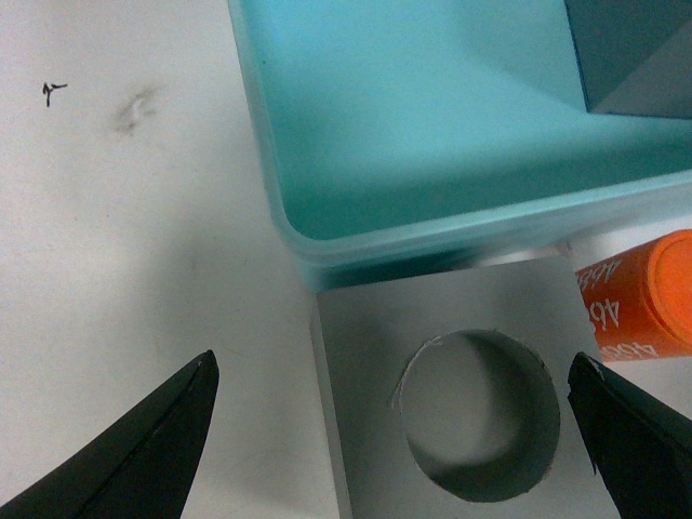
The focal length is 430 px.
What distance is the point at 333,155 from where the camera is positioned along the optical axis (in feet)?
0.776

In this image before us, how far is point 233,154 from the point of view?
23.1 cm

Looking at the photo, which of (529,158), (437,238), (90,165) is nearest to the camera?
(437,238)

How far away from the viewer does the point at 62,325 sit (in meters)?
0.200

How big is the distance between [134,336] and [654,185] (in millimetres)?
215

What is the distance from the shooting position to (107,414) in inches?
7.54

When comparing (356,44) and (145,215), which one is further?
(356,44)

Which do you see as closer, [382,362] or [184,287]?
[382,362]

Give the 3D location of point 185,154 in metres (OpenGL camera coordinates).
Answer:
(-0.085, 0.059, -0.229)

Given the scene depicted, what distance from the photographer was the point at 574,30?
27.4 centimetres

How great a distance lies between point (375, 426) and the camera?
12.6 centimetres

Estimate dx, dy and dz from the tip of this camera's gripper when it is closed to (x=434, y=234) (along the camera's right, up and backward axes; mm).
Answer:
(16, 30, -19)

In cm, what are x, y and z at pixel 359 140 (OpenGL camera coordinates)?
(0.8, 7.0, -24.1)

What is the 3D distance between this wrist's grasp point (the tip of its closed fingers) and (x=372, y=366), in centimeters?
3.0

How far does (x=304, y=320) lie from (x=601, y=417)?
0.144 metres

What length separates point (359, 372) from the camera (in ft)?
0.426

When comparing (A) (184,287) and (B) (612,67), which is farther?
(B) (612,67)

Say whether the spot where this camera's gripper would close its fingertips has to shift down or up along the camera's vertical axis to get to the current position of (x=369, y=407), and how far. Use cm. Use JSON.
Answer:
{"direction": "down", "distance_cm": 2.0}

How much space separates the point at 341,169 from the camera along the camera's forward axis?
23.5 centimetres

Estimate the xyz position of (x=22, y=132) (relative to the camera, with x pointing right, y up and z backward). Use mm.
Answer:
(-169, 70, -223)

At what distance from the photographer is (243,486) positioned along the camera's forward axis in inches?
7.47

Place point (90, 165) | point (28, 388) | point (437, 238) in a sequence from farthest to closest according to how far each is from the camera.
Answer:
point (90, 165)
point (28, 388)
point (437, 238)

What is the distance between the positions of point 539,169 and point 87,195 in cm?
24.6

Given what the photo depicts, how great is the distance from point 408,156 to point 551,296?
0.413 feet

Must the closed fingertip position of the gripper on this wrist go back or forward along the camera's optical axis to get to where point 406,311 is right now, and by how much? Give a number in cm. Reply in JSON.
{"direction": "forward", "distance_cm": 3.5}

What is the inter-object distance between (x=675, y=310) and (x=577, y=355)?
7.8cm
